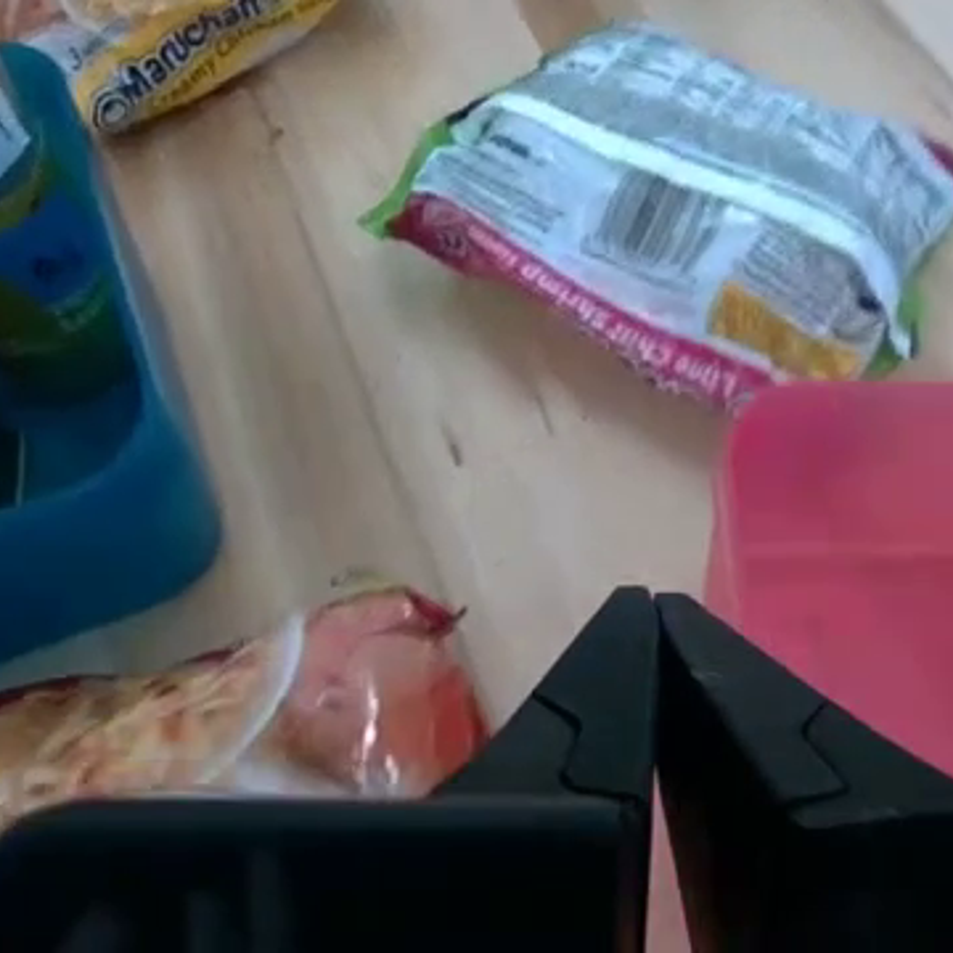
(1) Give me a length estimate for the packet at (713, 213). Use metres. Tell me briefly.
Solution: Physically, the packet at (713, 213) is about 0.136 m in length.
